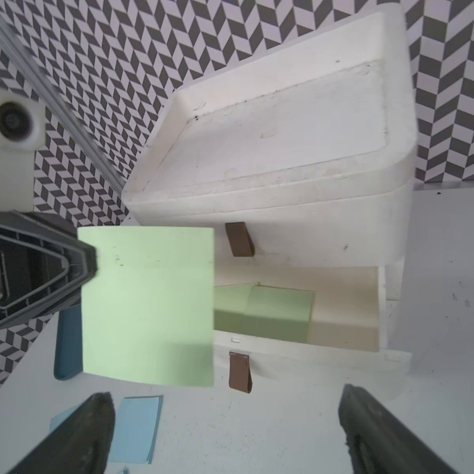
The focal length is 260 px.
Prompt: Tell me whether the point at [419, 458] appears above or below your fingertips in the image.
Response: below

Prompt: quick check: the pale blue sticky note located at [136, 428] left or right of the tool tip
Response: left

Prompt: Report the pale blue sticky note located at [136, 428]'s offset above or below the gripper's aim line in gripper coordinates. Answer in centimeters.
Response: down by 30.2

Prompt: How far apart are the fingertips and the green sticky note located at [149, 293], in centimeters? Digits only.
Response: 6.1

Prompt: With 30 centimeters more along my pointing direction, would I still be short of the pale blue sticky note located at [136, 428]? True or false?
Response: false

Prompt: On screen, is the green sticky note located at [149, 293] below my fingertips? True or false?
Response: false

